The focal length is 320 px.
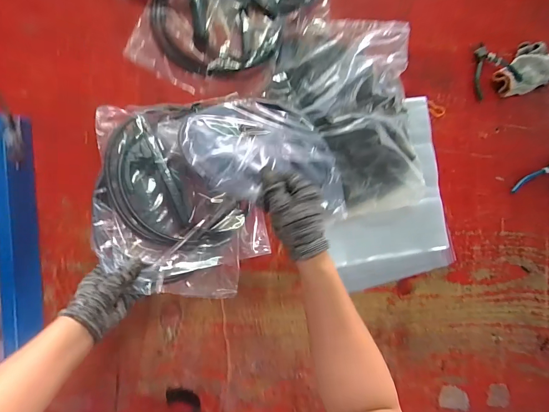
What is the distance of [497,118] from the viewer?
670mm

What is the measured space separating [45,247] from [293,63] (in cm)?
52.4

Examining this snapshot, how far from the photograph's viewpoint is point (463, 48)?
66.7cm

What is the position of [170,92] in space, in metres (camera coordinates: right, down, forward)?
(-0.182, -0.199, 0.562)

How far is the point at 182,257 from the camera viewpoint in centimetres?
48.8

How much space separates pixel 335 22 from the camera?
1.989 feet

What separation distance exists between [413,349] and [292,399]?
249mm

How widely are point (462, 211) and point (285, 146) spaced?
0.384m

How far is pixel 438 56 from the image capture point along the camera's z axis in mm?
638

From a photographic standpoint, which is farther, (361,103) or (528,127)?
(528,127)

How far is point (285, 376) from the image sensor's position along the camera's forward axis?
579 mm

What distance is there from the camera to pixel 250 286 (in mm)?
575

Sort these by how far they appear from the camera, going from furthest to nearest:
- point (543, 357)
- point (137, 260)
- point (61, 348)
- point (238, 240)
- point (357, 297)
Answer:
1. point (543, 357)
2. point (357, 297)
3. point (238, 240)
4. point (137, 260)
5. point (61, 348)

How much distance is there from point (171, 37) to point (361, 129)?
14.69 inches

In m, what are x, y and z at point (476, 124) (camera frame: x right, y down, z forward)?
(0.410, -0.165, 0.658)

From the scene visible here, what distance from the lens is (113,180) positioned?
50.0cm

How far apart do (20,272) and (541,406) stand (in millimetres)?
985

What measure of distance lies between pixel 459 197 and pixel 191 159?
0.518 m

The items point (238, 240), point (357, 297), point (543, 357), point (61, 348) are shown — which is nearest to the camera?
point (61, 348)

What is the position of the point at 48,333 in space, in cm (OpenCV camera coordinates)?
(-25.1, 14.1, 35.5)

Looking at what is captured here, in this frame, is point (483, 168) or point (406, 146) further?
point (483, 168)

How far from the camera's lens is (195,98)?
57.8cm

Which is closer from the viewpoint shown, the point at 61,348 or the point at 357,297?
the point at 61,348
